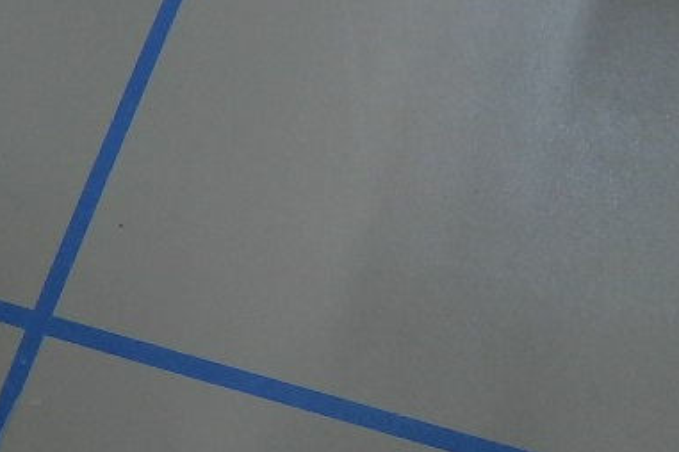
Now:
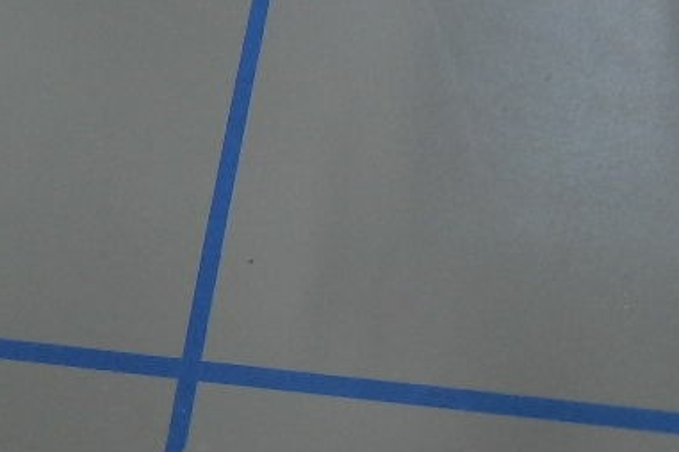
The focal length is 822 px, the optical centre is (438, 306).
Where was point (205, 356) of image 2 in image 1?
[57, 312]
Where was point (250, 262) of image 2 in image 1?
[120, 227]
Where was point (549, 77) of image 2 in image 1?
[447, 95]
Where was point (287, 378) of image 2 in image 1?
[132, 347]
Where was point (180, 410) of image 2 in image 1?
[22, 361]
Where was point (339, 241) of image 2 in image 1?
[211, 220]
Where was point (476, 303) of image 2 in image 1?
[332, 304]
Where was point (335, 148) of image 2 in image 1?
[226, 129]
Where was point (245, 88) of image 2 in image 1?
[150, 55]
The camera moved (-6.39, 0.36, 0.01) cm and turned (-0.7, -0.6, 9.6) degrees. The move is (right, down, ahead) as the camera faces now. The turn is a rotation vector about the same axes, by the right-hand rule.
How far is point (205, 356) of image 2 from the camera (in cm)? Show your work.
Match in image 1: (57, 312)
Lens distortion: small
With the camera's turn undone = (57, 312) rotated by (0.7, 0.6, -9.6) degrees = (73, 364)
Shift in x = 73 - 205 = -132 px
Pixels from centre = 73 - 438 = -365 px
Depth = (focal length · move right - pixels from centre · move ahead) / shift = (822 · (-6.39) - (-365) · 0.01) / (-132) = (-5252.58 - (-3.65)) / (-132) = -5248.93 / (-132) = 39.8 cm
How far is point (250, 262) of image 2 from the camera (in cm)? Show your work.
Match in image 1: (120, 227)
Lens distortion: small
With the camera's turn undone = (120, 227) rotated by (0.7, 0.6, -9.6) degrees = (120, 271)
Shift in x = 120 - 250 = -130 px
Pixels from centre = 120 - 438 = -318 px
Depth = (focal length · move right - pixels from centre · move ahead) / shift = (822 · (-6.39) - (-318) · 0.01) / (-130) = (-5252.58 - (-3.18)) / (-130) = -5249.4 / (-130) = 40.4 cm
